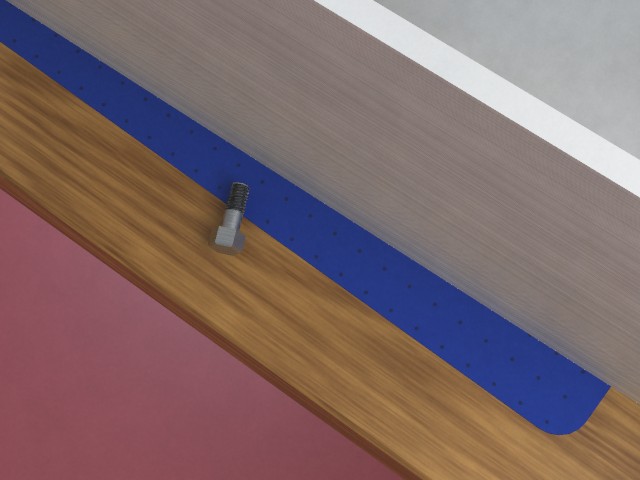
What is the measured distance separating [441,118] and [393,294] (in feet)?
0.473

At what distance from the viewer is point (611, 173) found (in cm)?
40.7

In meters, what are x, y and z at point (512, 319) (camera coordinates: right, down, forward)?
(0.077, 0.032, 0.565)

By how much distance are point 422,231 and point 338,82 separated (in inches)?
3.70

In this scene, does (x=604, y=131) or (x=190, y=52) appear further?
(x=604, y=131)

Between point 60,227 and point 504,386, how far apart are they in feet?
0.656

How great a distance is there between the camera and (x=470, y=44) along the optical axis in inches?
23.91

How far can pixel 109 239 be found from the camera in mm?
584

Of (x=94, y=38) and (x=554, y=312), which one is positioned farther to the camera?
(x=94, y=38)

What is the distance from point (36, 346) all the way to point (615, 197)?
95.6cm

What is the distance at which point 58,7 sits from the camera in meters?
0.584

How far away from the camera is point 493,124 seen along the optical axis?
424 mm

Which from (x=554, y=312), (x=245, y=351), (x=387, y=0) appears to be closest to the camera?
(x=554, y=312)

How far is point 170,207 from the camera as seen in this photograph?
588 mm

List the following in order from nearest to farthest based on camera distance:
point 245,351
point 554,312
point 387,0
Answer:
point 554,312 < point 245,351 < point 387,0

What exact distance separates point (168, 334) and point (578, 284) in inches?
33.28

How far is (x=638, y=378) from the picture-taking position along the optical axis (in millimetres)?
533

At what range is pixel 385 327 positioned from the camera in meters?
0.570

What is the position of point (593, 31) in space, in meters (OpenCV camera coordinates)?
(0.118, -0.090, 0.609)

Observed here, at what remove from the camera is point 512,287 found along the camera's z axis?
53.4 centimetres

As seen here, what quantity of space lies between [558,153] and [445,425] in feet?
0.574

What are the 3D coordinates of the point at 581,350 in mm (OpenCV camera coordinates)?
(101, 43, 546)

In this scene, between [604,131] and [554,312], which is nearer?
[554,312]
